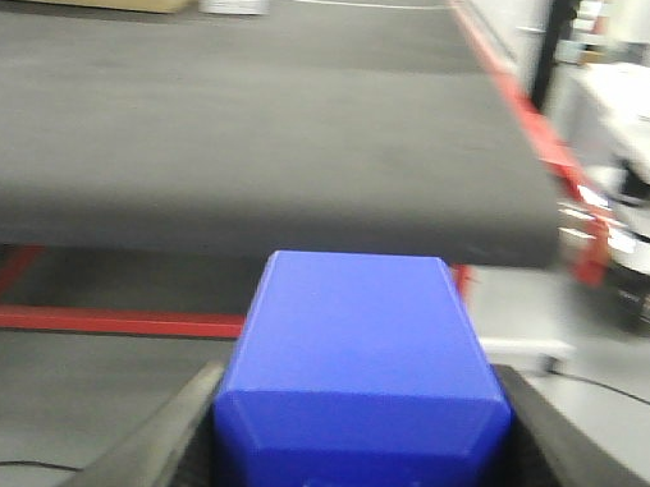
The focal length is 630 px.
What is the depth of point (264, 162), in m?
0.83
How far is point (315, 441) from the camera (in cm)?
9.2
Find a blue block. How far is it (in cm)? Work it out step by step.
Location: (360, 403)
Edges: (215, 415), (509, 415)
Size in pixels = 509 − 215 = 294 px
True size ≈ 4.5 cm
Distance = focal length × true size / size in pixels = 630 × 4.5 / 294 = 9.6 cm
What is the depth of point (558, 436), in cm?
9.2
